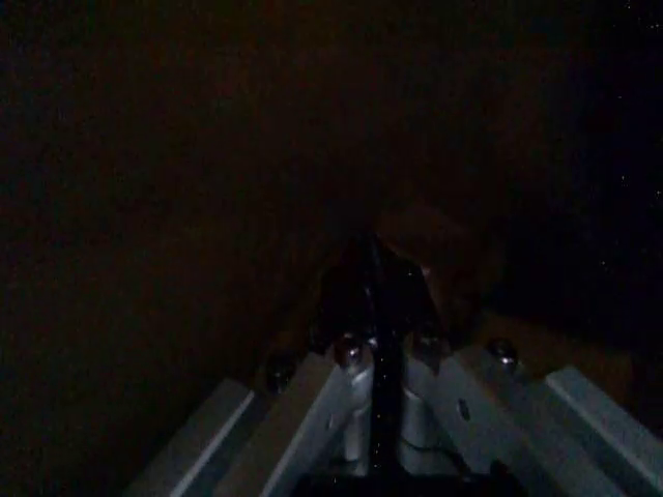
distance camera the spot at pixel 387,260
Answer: Somewhere near 12.5 centimetres.
